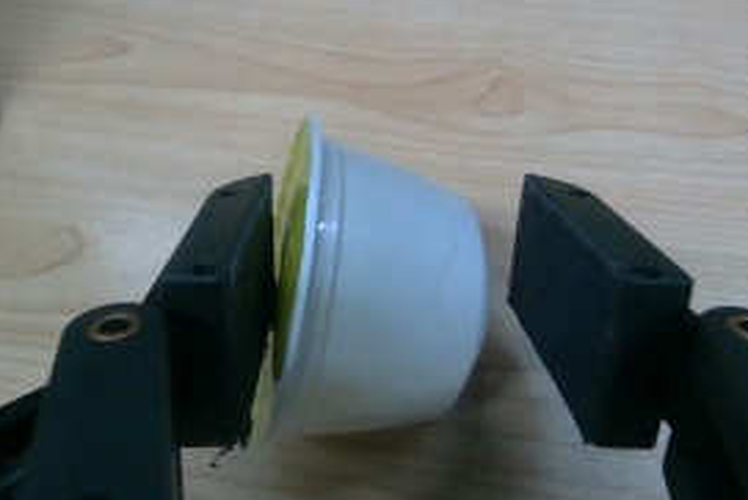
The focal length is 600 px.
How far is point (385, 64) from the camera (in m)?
0.161
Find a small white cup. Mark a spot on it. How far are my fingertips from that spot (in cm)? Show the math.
Where the fingertips would meet: at (383, 233), depth ≈ 11.2 cm
Small white cup: at (379, 288), depth ≈ 7.6 cm
Forward = object depth − fingertip depth = 7.6 − 11.2 = -3.6 cm
Right of the fingertips ≈ -0.3 cm
Down from the fingertips ≈ 0.5 cm
Straight-line distance = √(forward² + right² + down²) = √((-3.6)² + (-0.3)² + 0.5²) = 3.6 cm
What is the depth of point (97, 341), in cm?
6.3
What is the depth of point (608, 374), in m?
0.071
